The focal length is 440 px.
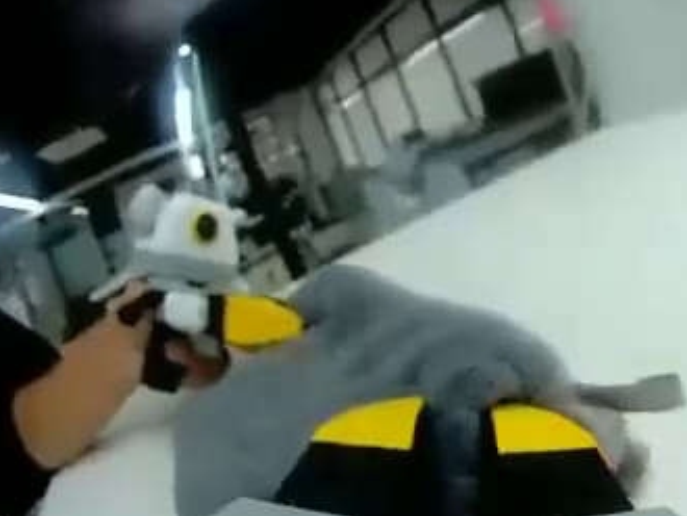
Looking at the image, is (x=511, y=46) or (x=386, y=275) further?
(x=511, y=46)

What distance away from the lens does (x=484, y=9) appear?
3.40 meters

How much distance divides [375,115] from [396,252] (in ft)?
16.75

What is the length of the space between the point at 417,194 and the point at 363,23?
344.6 cm

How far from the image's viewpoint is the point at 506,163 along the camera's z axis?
2240mm

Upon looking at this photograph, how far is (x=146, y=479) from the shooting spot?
0.937 feet

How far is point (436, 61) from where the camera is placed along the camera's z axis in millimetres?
4212

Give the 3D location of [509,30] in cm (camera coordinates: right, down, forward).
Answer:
(139.1, -199.8, 329.1)

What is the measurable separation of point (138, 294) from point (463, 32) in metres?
4.27

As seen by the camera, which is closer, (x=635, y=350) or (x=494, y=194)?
(x=635, y=350)

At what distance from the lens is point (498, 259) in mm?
431

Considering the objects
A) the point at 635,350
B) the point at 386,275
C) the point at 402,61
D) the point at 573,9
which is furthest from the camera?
the point at 402,61

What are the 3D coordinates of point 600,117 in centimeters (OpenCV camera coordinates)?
(156.2, -85.3, 227.7)

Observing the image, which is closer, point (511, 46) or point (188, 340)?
point (188, 340)

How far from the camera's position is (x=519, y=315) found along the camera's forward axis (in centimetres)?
30.2

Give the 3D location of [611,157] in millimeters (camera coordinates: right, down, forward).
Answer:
(445, -164, 628)

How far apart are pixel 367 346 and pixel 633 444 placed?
0.396 feet

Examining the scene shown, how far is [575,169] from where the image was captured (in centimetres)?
64.4

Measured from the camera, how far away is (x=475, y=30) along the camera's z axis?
11.817ft

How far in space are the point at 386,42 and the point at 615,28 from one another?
3215 millimetres

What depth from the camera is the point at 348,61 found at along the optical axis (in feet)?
17.61

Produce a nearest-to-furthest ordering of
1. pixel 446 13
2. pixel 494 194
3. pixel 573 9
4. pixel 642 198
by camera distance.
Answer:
pixel 642 198 < pixel 494 194 < pixel 573 9 < pixel 446 13

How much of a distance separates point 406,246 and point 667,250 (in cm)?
40.2
